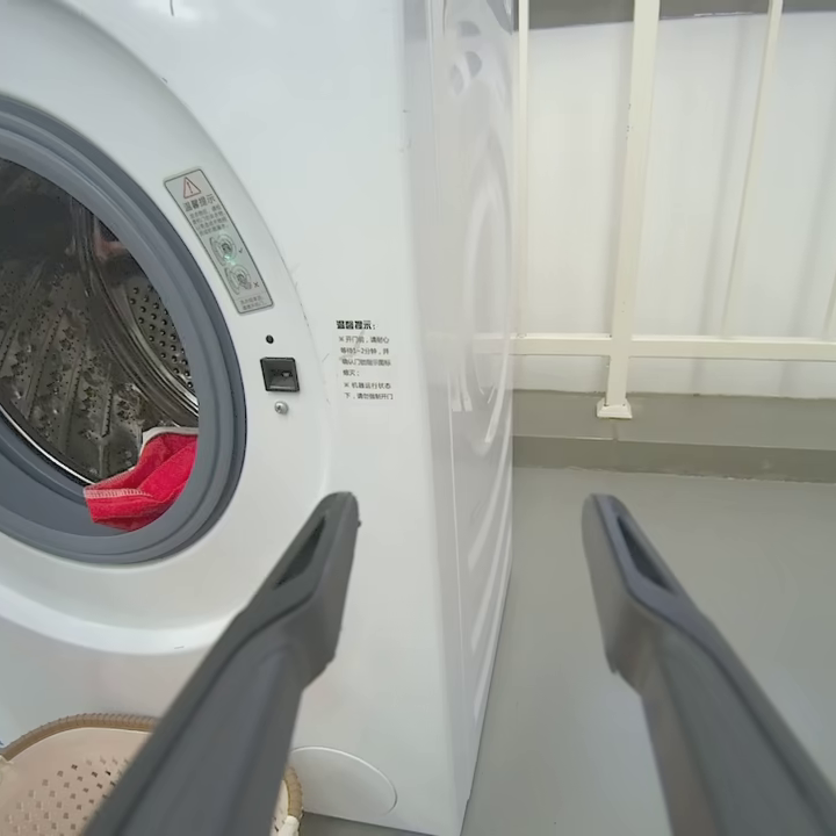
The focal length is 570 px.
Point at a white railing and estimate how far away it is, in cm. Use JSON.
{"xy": [620, 344], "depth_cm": 109.2}
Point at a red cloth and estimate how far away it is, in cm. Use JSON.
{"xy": [135, 495], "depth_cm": 42.8}
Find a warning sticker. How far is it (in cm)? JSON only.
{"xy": [192, 189], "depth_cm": 30.5}
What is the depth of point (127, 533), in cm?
43.8
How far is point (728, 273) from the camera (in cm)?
105.8
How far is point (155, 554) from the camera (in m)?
0.43
